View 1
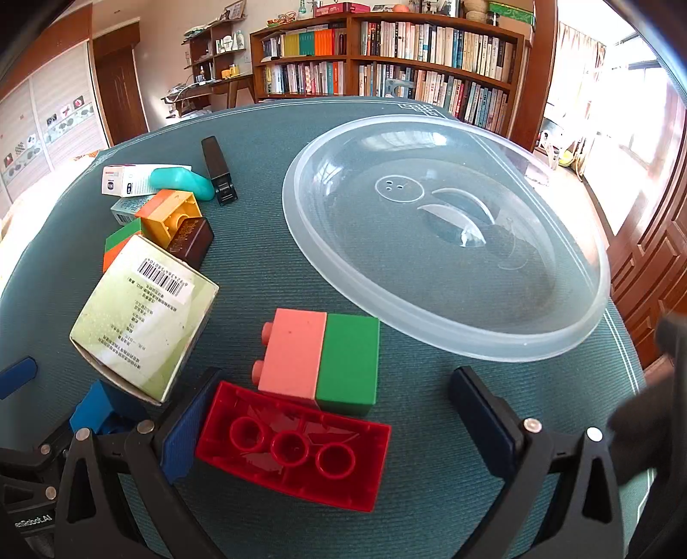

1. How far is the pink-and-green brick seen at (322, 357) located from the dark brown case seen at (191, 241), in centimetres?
11.1cm
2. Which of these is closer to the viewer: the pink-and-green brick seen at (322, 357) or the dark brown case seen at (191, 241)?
the pink-and-green brick
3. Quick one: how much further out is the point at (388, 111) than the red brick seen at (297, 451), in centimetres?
27.2cm
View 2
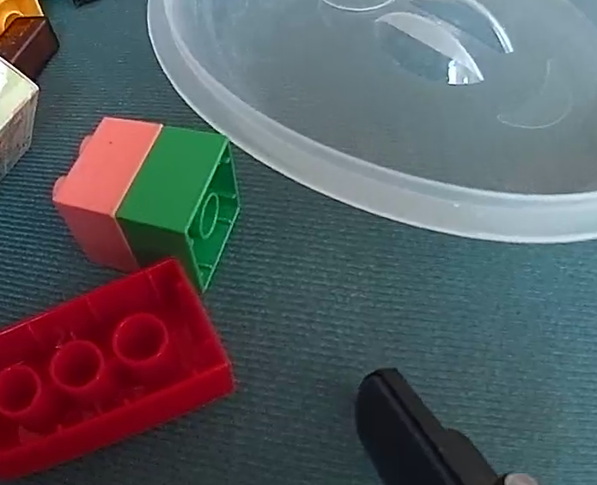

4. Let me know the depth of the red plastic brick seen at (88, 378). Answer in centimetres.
11.0cm
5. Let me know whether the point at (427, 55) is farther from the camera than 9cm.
yep
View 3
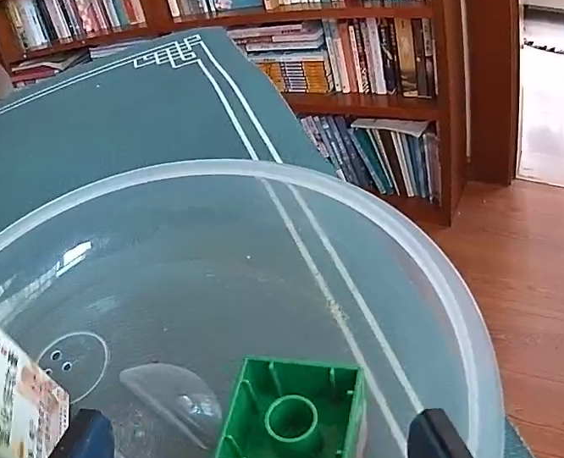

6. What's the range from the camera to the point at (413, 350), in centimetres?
17.6cm
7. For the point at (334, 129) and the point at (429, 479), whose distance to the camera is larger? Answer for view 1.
the point at (334, 129)
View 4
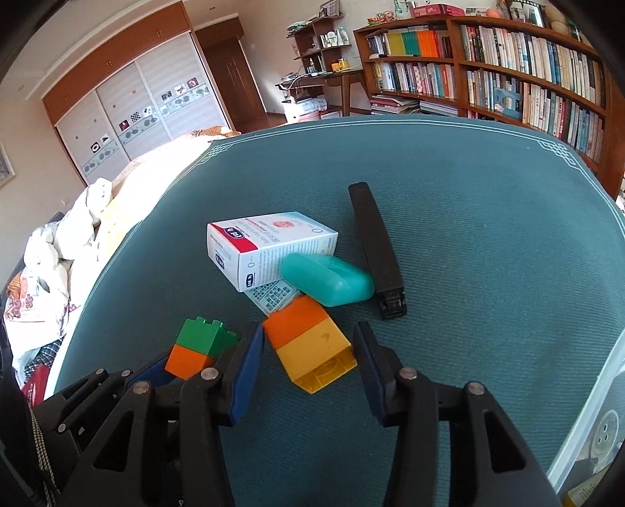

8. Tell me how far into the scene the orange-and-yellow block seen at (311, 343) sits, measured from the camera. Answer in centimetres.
10.8cm
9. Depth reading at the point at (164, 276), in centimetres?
22.5cm
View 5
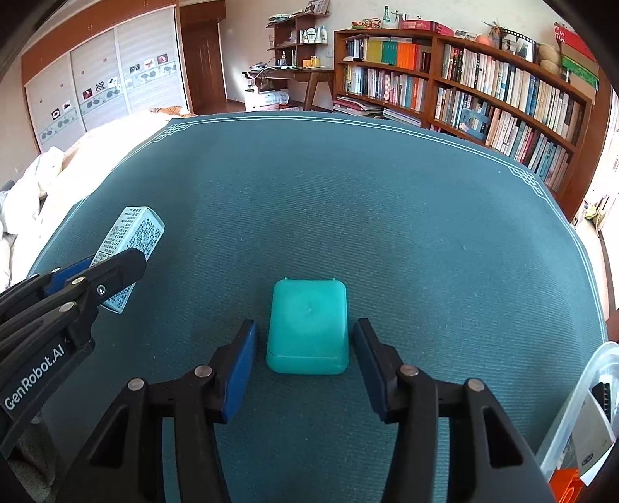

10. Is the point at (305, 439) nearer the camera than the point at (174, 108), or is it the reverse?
the point at (305, 439)
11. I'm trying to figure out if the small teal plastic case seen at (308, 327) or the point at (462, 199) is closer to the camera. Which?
the small teal plastic case seen at (308, 327)
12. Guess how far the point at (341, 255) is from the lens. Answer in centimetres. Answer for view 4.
17.1cm
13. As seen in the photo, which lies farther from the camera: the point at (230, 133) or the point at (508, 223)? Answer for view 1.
the point at (230, 133)
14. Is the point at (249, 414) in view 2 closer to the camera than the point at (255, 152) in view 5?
yep
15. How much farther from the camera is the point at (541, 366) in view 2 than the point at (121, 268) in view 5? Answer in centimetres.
3.5cm
